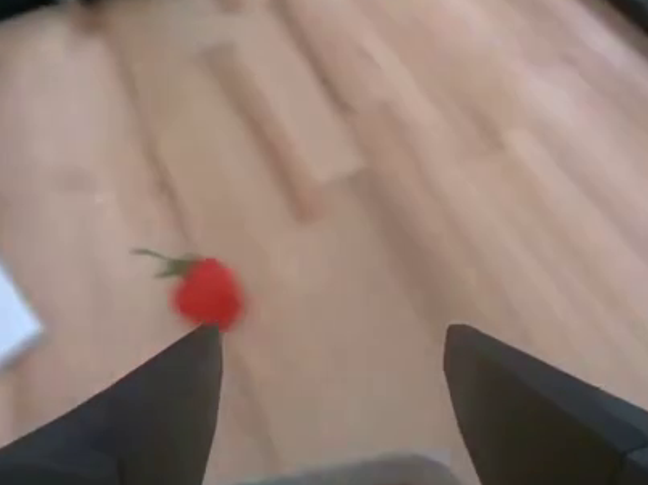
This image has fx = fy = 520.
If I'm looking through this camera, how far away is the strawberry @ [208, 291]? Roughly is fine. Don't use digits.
Thirty-one centimetres.

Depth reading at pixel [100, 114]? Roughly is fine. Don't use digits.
Forty-two centimetres.

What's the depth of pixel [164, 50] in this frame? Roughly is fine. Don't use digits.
Forty-five centimetres.

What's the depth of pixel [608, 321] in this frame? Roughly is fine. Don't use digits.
Thirty-two centimetres.

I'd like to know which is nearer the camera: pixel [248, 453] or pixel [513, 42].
Pixel [248, 453].

